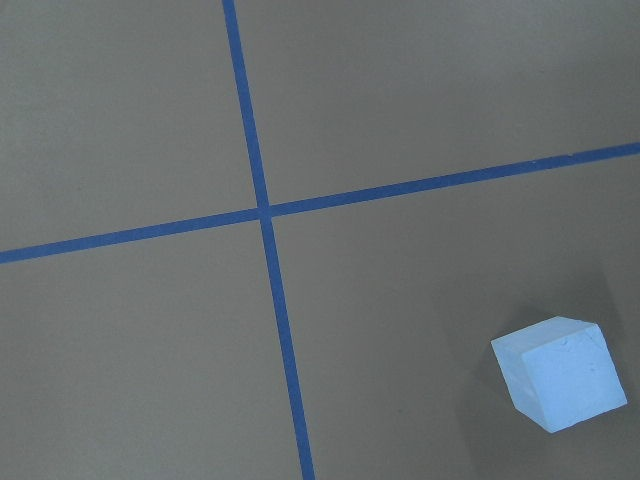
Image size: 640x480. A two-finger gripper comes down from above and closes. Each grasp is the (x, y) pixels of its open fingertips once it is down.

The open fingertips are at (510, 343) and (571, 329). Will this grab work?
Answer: No

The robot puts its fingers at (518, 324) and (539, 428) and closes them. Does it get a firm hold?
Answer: Yes

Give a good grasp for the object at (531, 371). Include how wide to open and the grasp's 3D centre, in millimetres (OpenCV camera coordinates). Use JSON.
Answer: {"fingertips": [[499, 384], [585, 311]], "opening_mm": 87, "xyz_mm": [170, 81, 354]}

